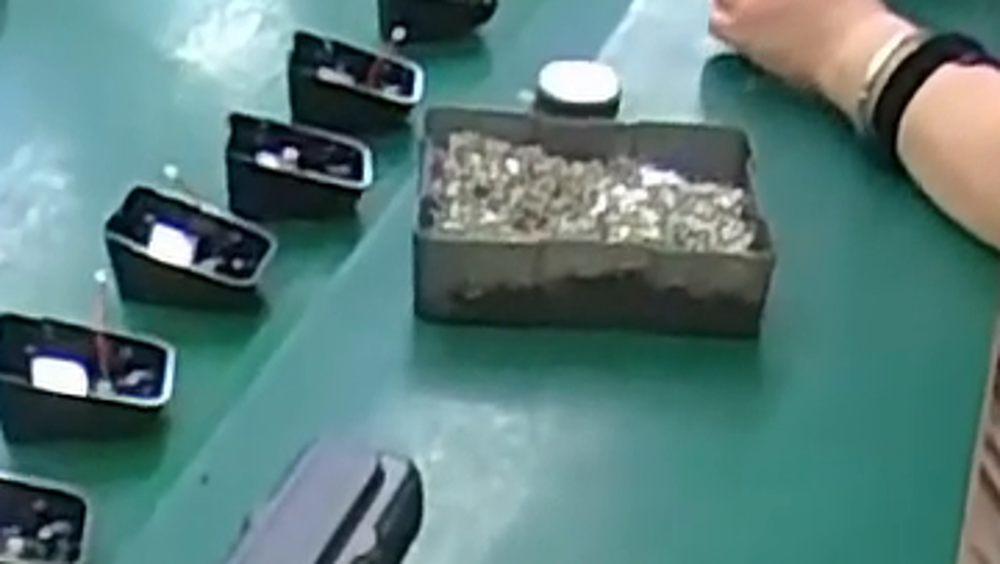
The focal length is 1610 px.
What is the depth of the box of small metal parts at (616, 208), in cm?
75.4
